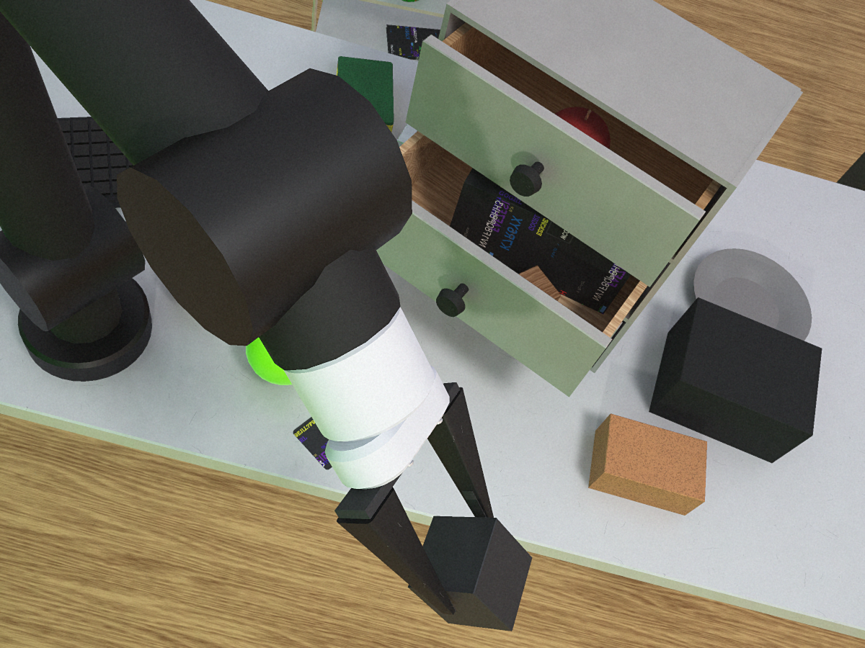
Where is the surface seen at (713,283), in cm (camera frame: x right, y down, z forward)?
(34.6, -5.0, 100.0)

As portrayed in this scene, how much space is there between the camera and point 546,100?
0.802 metres

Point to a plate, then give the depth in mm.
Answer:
[755, 290], 1011 mm

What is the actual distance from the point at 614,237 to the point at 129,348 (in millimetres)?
470

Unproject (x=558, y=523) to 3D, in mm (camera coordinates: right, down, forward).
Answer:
(126, 199, 811)

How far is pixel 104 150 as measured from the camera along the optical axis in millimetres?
923

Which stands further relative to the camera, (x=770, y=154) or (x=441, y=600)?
(x=770, y=154)

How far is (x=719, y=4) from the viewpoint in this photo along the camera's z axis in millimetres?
2905

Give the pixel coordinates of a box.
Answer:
(738, 381)

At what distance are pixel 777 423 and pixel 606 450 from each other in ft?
0.595

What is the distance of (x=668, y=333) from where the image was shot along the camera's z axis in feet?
3.121

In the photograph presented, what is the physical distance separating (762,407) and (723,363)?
0.058 metres

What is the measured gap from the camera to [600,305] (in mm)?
802

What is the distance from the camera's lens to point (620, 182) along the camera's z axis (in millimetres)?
648

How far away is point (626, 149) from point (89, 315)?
20.92 inches

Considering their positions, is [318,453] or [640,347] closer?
[318,453]

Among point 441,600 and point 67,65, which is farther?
point 441,600

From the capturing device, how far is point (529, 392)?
88.2cm

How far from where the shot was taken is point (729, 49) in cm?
73.0
